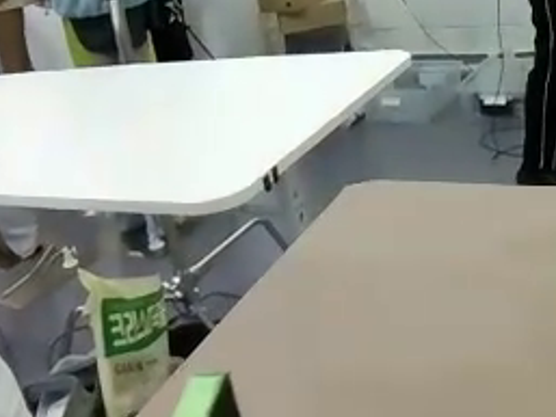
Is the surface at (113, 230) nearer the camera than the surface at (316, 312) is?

no

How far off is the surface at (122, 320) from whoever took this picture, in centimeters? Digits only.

176

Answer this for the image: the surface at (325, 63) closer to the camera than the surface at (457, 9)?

yes

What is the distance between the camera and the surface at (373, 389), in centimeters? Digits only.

50

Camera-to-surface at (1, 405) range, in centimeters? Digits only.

59

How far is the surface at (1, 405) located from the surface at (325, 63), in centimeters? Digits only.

82

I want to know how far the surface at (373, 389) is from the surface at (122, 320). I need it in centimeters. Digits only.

134

